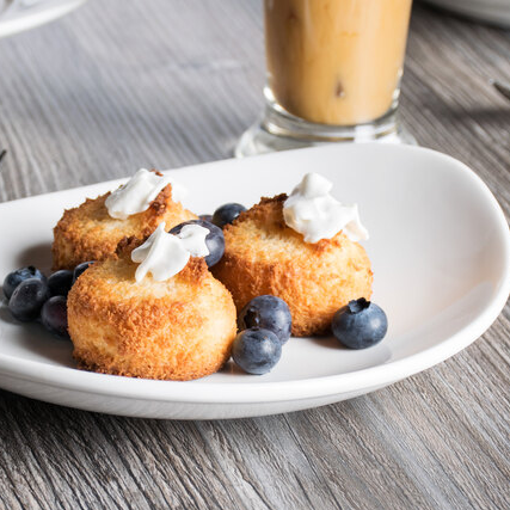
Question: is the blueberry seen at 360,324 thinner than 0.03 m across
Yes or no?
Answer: yes

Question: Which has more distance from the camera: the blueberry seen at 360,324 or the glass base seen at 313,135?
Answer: the glass base

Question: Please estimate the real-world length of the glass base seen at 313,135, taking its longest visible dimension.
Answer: 0.06 m

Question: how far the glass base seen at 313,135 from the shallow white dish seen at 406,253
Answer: 0.11 m

